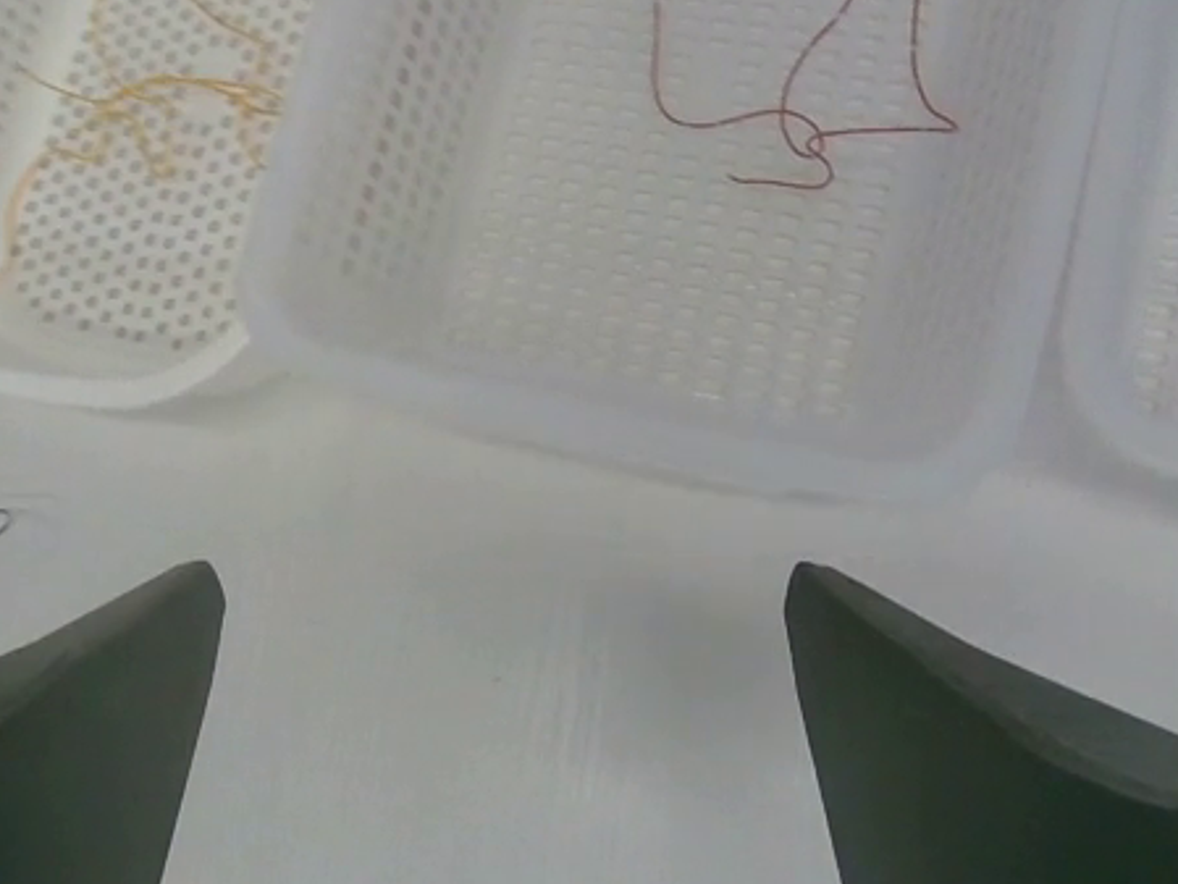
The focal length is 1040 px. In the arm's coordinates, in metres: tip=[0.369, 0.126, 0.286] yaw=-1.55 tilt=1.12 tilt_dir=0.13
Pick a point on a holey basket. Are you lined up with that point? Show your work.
Holey basket: pixel (528, 258)
Where the gripper would land if lowered straight down: (664, 665)
Error right in the picture ≈ -0.053 m
Error up in the picture ≈ 0.177 m
Picture right, in the arm's axes = (cos(yaw), sin(yaw)) = (cos(-1.55), sin(-1.55)) = (0.021, -1.000)
Picture up, in the arm's axes = (-sin(yaw), cos(yaw)) = (1.000, 0.021)
Move = error right · picture right + error up · picture up = -0.053 · (0.021, -1.000) + 0.177 · (1.000, 0.021) = (0.176, 0.057) m
Target = tip + move = (0.369, 0.126) + (0.176, 0.057) = (0.545, 0.183) m
Length of the move = √(0.176² + 0.057²) = 0.185 m
Lined up (within 0.02 m)? 0.185 ≥ 0.02, so no
